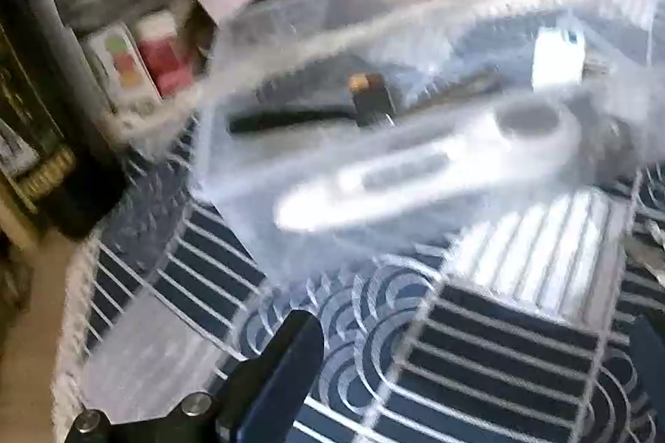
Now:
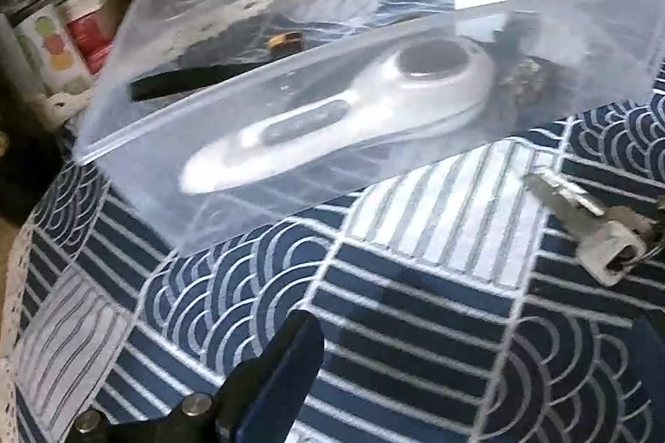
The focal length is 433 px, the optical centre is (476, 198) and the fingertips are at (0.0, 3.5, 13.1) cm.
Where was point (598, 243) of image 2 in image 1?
out of view
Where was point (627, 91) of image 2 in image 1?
out of view
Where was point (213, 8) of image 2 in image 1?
[291, 43]
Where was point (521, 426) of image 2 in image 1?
out of view
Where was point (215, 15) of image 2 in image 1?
[293, 50]
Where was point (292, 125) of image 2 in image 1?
[394, 174]
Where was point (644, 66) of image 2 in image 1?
out of view
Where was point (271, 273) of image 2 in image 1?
[374, 308]
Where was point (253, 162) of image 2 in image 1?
[354, 204]
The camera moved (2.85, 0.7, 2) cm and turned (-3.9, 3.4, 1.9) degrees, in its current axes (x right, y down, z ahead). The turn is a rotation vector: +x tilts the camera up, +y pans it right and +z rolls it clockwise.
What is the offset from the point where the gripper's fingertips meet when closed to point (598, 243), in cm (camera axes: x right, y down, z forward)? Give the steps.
In image 1: out of view, so can't triangulate
Depth by eye ~ 16.1 cm
Right of the camera ~ 4.7 cm
Down from the camera ~ 1.7 cm
Offset = (right, down, depth) - fingertips = (4.7, 1.7, 16.1) - (0.0, 3.5, 13.1) = (4.7, -1.8, 3.0) cm
Between the fingers? no
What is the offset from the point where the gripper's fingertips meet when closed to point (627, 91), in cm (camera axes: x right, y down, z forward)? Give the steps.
In image 1: out of view, so can't triangulate
Depth by eye ~ 21.4 cm
Right of the camera ~ 8.0 cm
Down from the camera ~ -5.7 cm
Offset = (right, down, depth) - fingertips = (8.0, -5.7, 21.4) - (0.0, 3.5, 13.1) = (8.0, -9.2, 8.3) cm
Between the fingers? no
